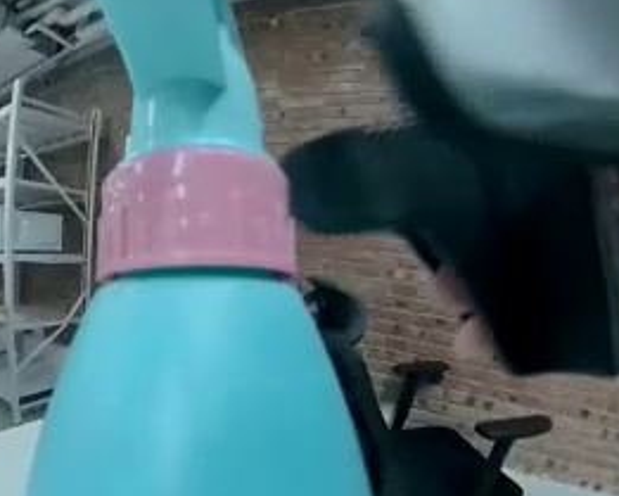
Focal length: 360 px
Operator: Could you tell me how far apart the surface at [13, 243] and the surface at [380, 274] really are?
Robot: 1.88 m
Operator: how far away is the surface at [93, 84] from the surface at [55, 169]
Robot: 0.66 m
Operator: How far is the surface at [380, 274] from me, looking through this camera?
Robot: 1.62 m
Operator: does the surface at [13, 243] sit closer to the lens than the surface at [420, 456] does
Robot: no
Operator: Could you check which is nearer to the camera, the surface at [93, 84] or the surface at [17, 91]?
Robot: the surface at [17, 91]
